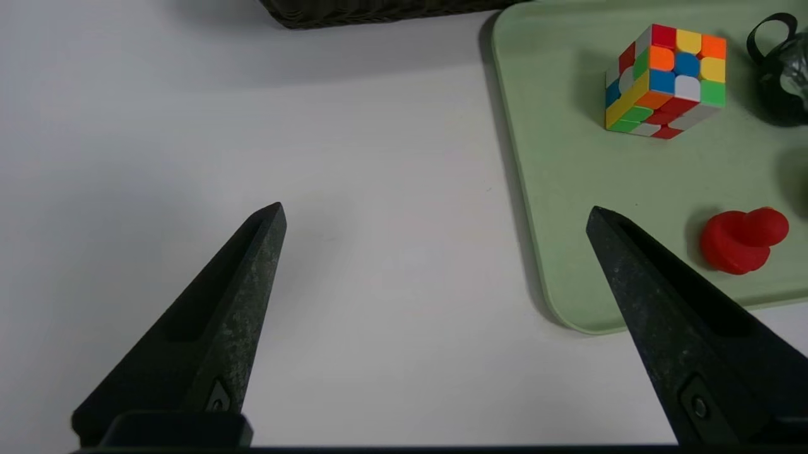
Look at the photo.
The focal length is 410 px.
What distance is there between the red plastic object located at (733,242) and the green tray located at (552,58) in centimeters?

19.4

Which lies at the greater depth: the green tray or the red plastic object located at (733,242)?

green tray

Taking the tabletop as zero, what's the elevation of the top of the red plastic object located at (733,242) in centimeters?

4.2

